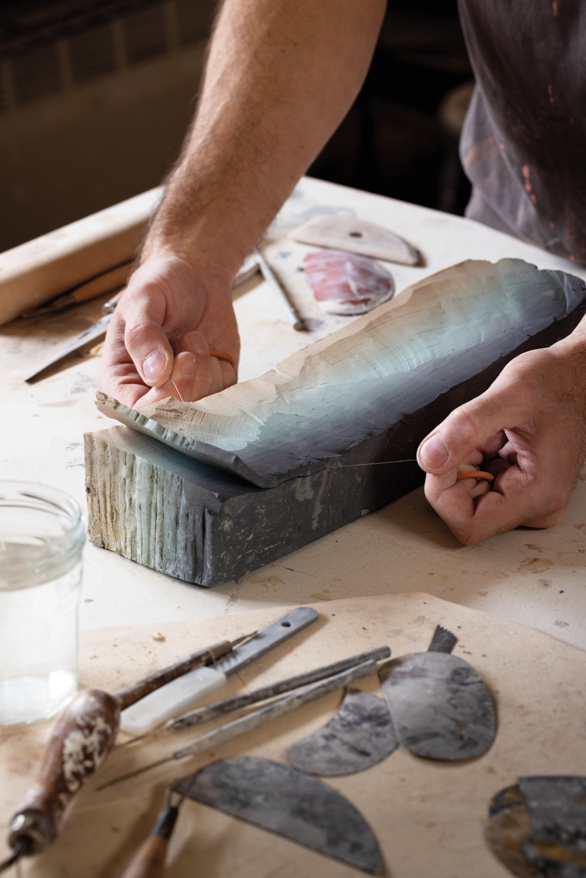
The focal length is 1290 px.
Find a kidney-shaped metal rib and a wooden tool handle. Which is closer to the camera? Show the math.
Kidney-shaped metal rib: at (438, 706), depth: about 64.6 cm
Wooden tool handle: at (65, 767), depth: about 57.5 cm
Compare the depths: 57.5 < 64.6
Answer: wooden tool handle
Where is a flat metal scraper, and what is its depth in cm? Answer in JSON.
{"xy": [286, 807], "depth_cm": 59.0}
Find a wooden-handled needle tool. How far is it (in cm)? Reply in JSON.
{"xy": [257, 717], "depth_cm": 63.1}
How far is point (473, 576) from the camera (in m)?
0.76
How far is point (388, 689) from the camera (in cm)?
65.8
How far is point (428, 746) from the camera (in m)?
0.62
